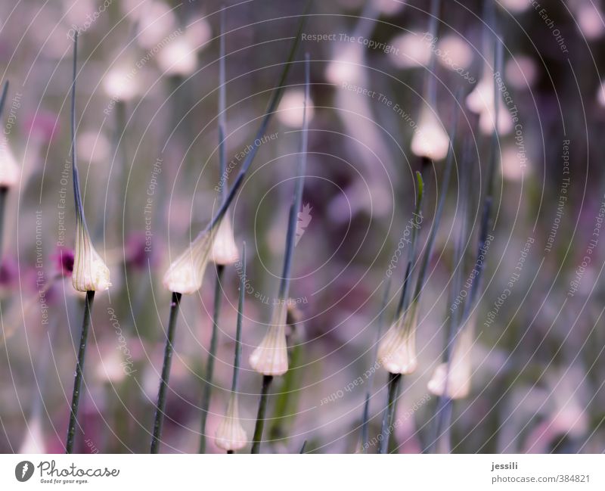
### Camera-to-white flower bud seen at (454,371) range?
51.2 centimetres.

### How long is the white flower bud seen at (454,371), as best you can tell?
4.2 centimetres.

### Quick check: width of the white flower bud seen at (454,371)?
1.9 centimetres.

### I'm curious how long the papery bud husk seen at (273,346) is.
4.0 centimetres.

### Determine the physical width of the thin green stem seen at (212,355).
0.4 centimetres.

